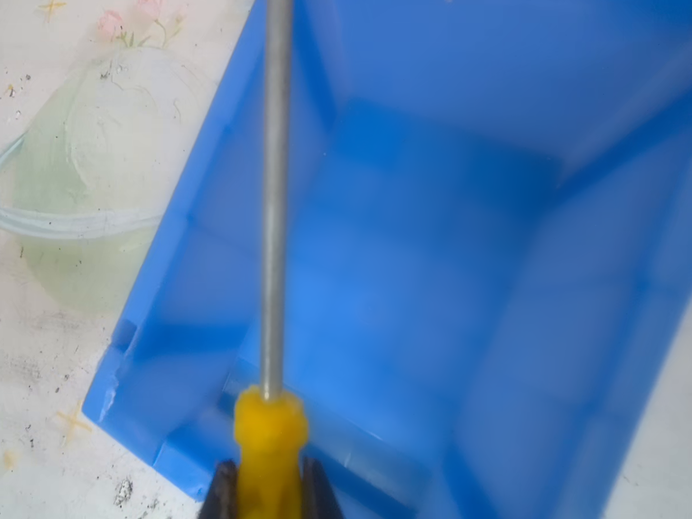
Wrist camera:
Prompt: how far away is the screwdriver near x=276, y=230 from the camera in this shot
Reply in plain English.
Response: The depth at the screwdriver near x=276, y=230 is 82 mm.

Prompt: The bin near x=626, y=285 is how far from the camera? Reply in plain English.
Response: The camera's distance to the bin near x=626, y=285 comes out to 124 mm.

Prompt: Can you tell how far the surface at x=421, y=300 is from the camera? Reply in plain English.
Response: The z-distance from the camera to the surface at x=421, y=300 is 231 mm.

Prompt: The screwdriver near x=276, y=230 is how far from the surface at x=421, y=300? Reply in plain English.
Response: The Euclidean distance from the surface at x=421, y=300 to the screwdriver near x=276, y=230 measures 161 mm.

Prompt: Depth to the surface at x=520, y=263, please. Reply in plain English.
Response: From where the picture was taken, the surface at x=520, y=263 is about 229 mm away.

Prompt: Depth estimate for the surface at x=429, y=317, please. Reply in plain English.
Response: The camera is separated from the surface at x=429, y=317 by 230 mm.

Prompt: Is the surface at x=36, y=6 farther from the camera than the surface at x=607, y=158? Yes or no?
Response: yes

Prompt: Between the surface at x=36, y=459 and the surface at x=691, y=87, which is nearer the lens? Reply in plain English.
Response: Looking at the surface at x=691, y=87 and the surface at x=36, y=459, the camera sits closer to the surface at x=691, y=87.

